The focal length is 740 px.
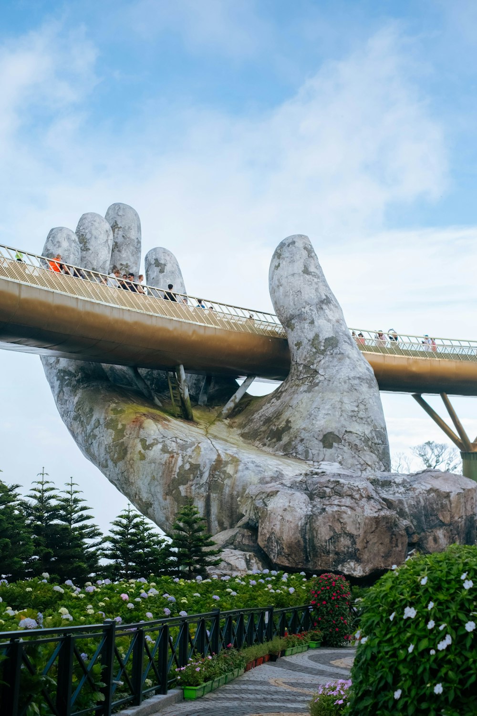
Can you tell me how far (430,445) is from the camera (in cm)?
5153

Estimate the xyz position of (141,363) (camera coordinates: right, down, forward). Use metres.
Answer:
(-3.73, 0.21, 28.67)

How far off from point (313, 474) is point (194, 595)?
748 cm

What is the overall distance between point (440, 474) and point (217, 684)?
15034 mm

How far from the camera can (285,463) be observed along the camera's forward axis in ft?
84.5

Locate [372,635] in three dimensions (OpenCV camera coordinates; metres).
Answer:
(0.99, 2.04, 5.47)

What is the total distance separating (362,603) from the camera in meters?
5.87

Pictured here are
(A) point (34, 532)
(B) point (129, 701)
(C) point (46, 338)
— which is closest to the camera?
(B) point (129, 701)

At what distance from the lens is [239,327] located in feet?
98.4

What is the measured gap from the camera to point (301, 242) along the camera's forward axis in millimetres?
31344

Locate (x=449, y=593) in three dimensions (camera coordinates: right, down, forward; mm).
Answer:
(1482, 1653, 5230)

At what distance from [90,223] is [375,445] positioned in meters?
15.7

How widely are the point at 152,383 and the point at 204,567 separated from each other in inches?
557

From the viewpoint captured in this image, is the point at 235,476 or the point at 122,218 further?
the point at 122,218

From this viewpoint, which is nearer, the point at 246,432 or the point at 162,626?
the point at 162,626

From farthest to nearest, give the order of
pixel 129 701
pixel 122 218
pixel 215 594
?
1. pixel 122 218
2. pixel 215 594
3. pixel 129 701

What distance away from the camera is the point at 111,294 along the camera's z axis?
26.1 meters

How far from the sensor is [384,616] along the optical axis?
17.7 ft

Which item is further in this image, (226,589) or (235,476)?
(235,476)

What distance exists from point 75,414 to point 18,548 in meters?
10.6

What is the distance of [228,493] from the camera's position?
2434 cm

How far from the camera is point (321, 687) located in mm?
8000

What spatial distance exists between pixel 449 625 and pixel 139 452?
21.3 metres
